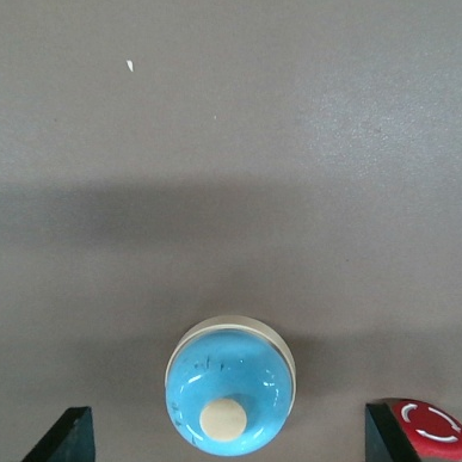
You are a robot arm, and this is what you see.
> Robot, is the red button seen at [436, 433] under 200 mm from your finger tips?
Yes
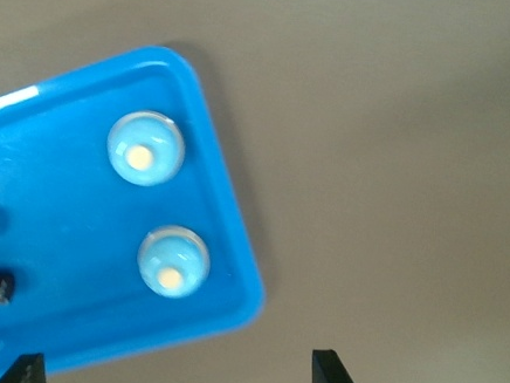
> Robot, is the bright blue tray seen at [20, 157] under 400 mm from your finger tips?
Yes
